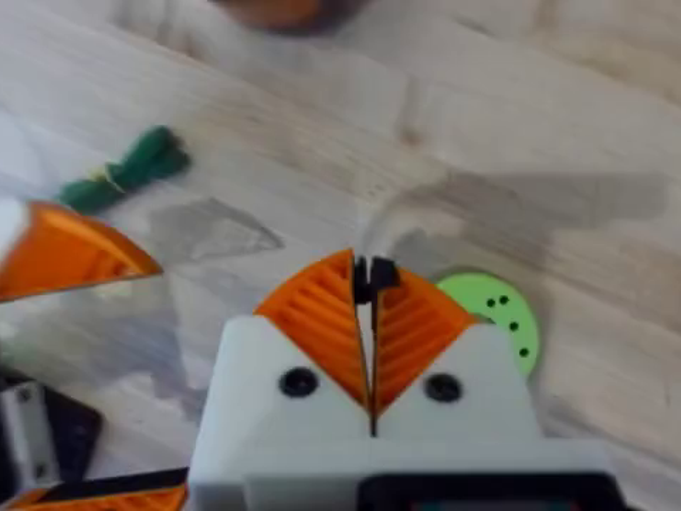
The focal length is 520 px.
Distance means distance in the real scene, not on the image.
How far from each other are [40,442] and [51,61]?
0.286 meters

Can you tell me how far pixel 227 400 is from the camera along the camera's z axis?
0.135m

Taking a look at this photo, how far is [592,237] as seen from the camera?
0.352 meters

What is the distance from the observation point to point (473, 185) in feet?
1.186

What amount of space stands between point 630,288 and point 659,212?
0.181 ft

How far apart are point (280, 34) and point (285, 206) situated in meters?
0.123

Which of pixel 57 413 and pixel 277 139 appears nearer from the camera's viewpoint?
pixel 277 139

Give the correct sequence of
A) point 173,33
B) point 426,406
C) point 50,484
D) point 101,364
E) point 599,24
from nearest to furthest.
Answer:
point 426,406, point 50,484, point 599,24, point 173,33, point 101,364

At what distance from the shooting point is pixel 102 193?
1.275 feet

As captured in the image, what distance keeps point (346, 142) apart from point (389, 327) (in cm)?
23.3

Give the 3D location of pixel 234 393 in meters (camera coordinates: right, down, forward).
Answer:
(-0.028, 0.036, 0.138)

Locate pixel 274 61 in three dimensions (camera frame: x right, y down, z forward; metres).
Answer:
(-0.047, -0.140, 0.375)

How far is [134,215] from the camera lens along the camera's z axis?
1.337 feet

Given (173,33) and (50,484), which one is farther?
(173,33)

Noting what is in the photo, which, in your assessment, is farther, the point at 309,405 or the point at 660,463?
the point at 660,463

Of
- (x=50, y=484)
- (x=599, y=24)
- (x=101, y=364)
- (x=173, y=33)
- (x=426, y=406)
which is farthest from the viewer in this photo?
(x=101, y=364)

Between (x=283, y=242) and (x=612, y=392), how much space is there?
10.21 inches

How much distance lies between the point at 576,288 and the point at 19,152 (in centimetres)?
43.5

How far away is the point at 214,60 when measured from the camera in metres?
0.382

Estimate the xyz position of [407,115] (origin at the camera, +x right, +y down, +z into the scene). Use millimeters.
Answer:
(48, -99, 364)

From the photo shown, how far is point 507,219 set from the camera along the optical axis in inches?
14.18

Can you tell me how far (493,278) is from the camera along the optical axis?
13.75 inches

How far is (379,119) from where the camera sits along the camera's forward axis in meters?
0.367
